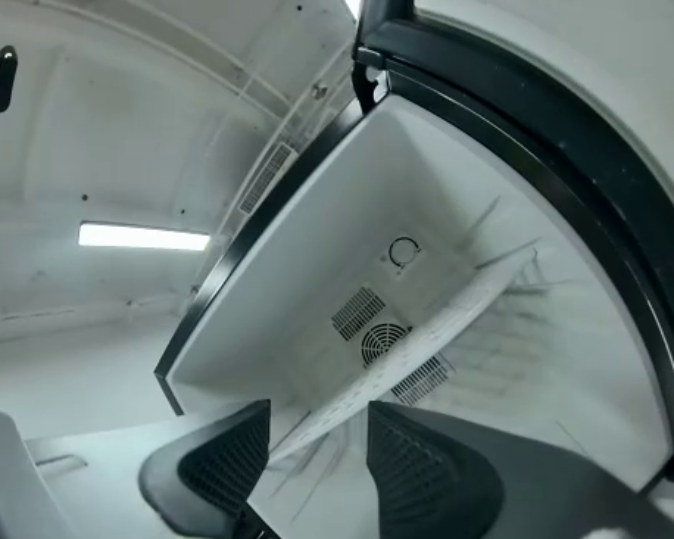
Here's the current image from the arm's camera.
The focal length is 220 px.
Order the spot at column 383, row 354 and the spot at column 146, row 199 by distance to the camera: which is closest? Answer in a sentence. Measured from the camera, the closer of the spot at column 383, row 354 and the spot at column 146, row 199 is the spot at column 383, row 354.
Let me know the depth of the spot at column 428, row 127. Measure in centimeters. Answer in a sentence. Seen from the camera, the spot at column 428, row 127 lies at a depth of 14.8 cm.
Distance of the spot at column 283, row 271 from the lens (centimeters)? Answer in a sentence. The depth of the spot at column 283, row 271 is 22.9 cm.
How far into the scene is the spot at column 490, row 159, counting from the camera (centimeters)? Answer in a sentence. From the lens, the spot at column 490, row 159 is about 12.7 cm away.
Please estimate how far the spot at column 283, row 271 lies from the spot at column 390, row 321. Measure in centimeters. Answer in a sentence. The straight-line distance between the spot at column 283, row 271 and the spot at column 390, row 321 is 18.9 cm.
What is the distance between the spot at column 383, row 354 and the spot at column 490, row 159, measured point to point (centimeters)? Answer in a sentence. The vector from the spot at column 383, row 354 to the spot at column 490, row 159 has a length of 28.0 cm.
